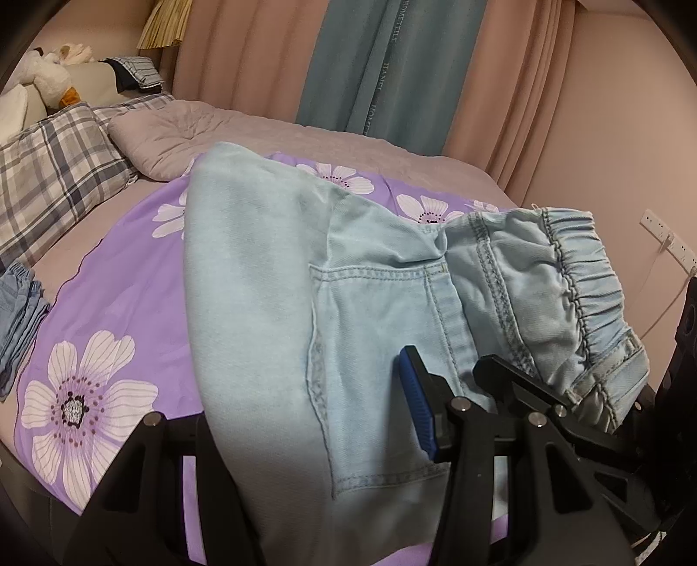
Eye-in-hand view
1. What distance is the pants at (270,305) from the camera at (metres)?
Roughly 0.086 metres
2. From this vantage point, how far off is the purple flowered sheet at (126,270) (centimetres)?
Roughly 33.6 centimetres
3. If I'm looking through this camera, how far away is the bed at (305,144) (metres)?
Roughly 0.906 metres
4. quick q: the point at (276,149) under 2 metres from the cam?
Yes
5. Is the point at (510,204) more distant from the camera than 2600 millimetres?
No
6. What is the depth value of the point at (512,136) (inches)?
Roughly 46.6 inches
